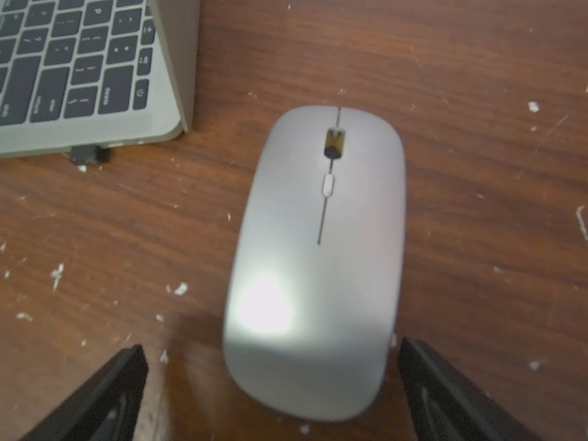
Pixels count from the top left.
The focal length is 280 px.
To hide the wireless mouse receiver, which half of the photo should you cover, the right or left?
left
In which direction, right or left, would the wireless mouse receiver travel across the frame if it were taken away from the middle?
left
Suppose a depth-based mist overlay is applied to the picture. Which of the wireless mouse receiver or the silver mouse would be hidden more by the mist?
the wireless mouse receiver
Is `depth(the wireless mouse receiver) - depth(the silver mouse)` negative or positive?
positive
